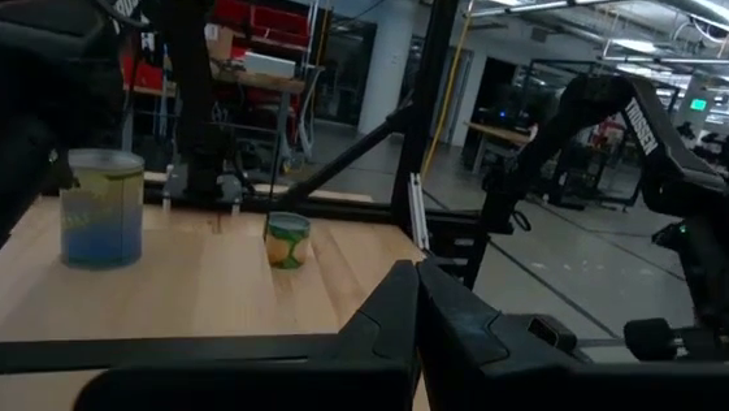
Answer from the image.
The point at (x=152, y=389) — depth, in cm? Roughly is fine.
4cm
The point at (x=537, y=281) — depth, in cm? Roughly is fine.
321cm
The point at (x=113, y=251) — depth, in cm? Roughly is fine.
44cm
The point at (x=47, y=245) — depth, in cm? Roughly is fine.
52cm
The point at (x=612, y=290) — depth, in cm? Roughly is fine.
332cm
The point at (x=138, y=277) — depth, in cm? Roughly is fine.
44cm
Can you tell how far the point at (x=377, y=106) is from the camera, in cm? Roughly is fine.
532cm
